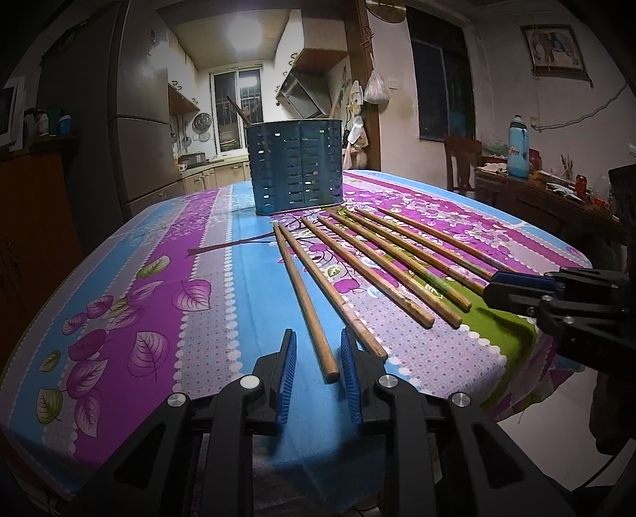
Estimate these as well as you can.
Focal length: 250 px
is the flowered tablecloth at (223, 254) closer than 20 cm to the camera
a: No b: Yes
a: No

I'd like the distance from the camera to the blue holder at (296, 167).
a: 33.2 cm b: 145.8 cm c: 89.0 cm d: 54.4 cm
a: 33.2 cm

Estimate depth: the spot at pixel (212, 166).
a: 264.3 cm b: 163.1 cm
a: 264.3 cm

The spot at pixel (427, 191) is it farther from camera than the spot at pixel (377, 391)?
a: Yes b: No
a: Yes

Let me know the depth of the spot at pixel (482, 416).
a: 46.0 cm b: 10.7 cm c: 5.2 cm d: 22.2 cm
c: 5.2 cm

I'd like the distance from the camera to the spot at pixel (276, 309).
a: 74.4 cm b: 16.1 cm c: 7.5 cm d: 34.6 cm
b: 16.1 cm

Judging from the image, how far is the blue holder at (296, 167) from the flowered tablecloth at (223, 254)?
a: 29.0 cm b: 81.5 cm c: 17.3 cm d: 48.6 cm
c: 17.3 cm

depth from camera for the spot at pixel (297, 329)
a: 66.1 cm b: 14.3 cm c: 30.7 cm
b: 14.3 cm

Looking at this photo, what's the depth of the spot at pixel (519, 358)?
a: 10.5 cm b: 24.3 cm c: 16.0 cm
a: 10.5 cm

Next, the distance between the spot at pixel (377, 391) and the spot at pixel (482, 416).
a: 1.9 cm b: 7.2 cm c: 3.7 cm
c: 3.7 cm

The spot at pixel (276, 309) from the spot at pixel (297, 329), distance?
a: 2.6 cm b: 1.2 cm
a: 2.6 cm

